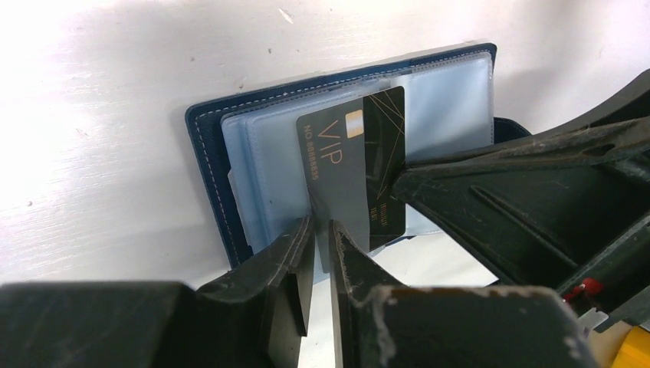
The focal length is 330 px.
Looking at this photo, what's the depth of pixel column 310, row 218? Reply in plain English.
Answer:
Somewhere near 14.0 cm.
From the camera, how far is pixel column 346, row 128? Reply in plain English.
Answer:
Estimated at 13.8 cm.
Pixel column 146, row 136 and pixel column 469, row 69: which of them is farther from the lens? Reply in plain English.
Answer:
Pixel column 469, row 69 is farther.
